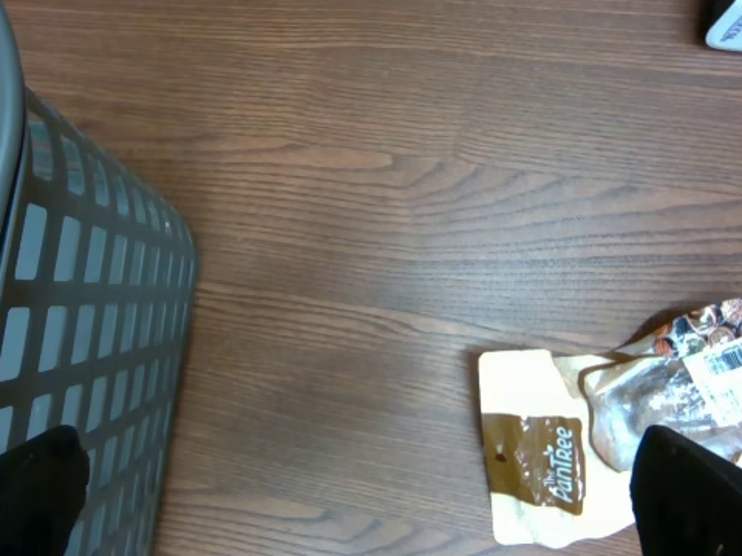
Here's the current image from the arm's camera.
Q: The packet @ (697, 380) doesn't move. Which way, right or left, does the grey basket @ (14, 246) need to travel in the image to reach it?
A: Right.
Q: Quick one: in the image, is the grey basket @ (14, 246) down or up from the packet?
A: Up.
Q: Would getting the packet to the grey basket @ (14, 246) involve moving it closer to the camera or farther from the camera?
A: Closer.
